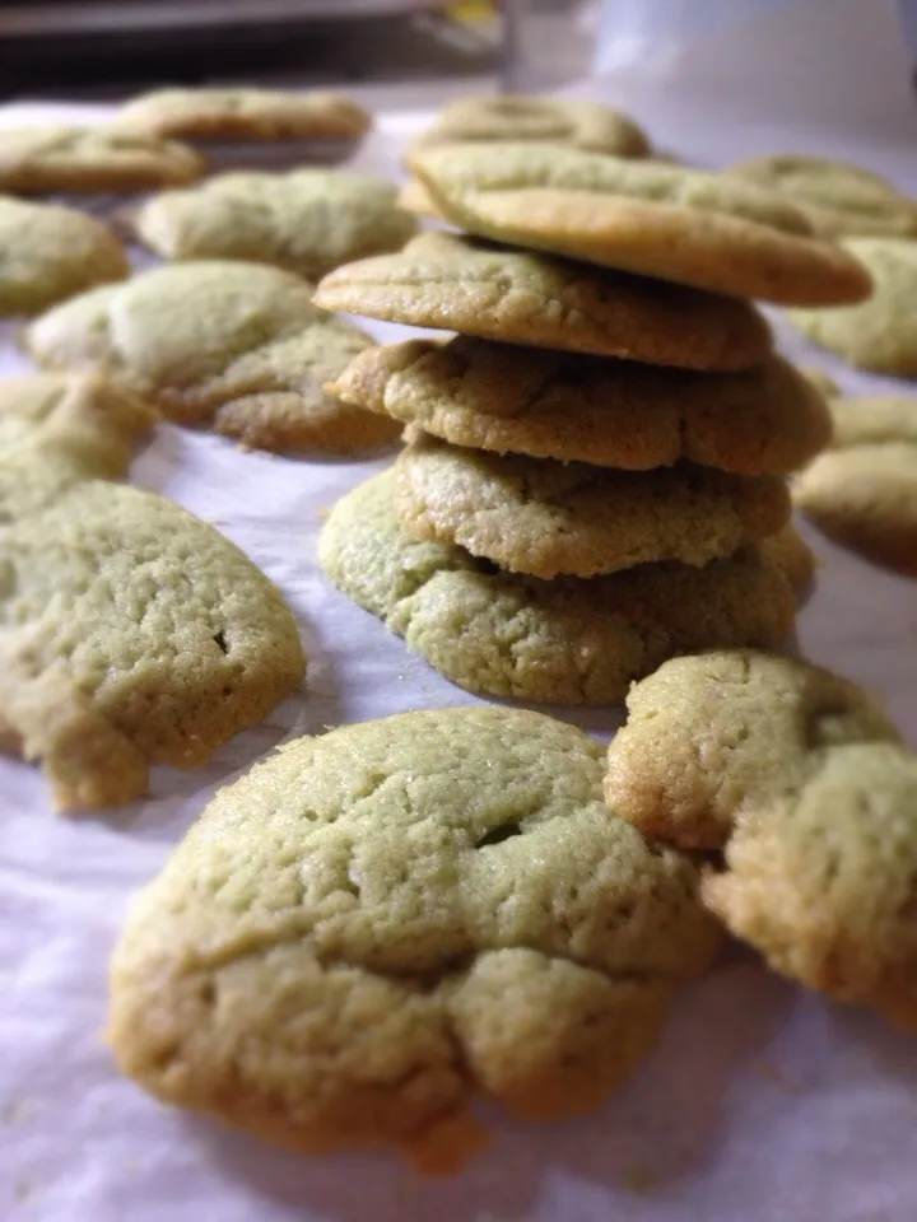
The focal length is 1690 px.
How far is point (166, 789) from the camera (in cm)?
20.4
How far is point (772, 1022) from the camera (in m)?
0.180
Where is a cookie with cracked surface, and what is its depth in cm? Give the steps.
Location: (404, 937)
Edges: (113, 1003), (694, 876)
Span in the image = √((694 − 113)² + (1003 − 876)²) = 595 px
Physical span ≈ 6.3 cm
Distance = focal length × physical span ÷ span in the image = 1690 × 6.3 ÷ 595 = 17.9 cm
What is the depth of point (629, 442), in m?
0.211
